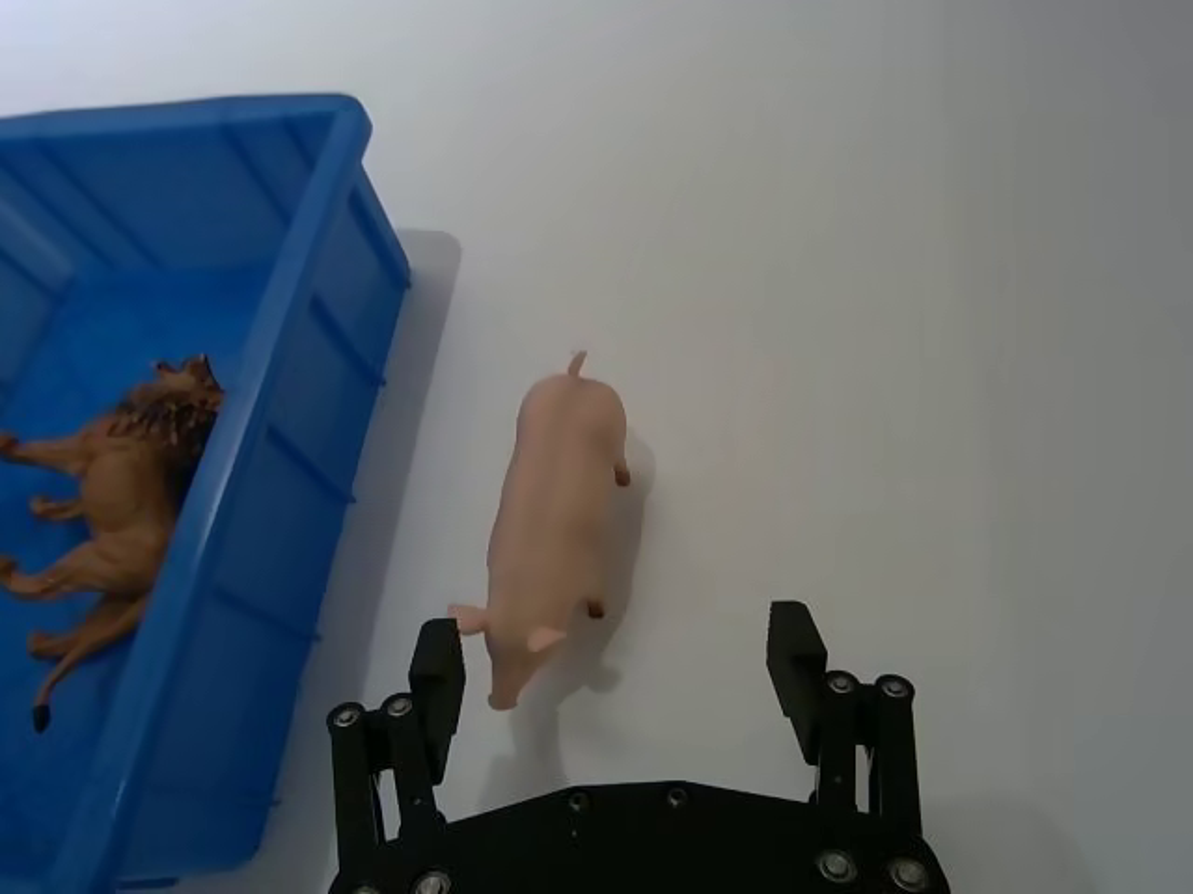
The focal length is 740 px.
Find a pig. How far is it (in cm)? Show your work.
Position in the image: (554, 524)
Edge pixels: (492, 706), (606, 385)
Span in pixels = √((606 - 492)² + (706 - 385)²) = 341 px
Real span ≈ 9.1 cm
Distance from the camera = focal length · real span / span in pixels = 740 · 9.1 / 341 = 19.7 cm
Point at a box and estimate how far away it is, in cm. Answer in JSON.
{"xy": [301, 399], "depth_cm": 21.8}
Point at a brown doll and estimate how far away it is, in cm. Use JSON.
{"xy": [112, 500], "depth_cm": 22.7}
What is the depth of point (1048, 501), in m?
0.220
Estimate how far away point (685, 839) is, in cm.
10.4
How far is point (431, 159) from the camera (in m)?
0.336
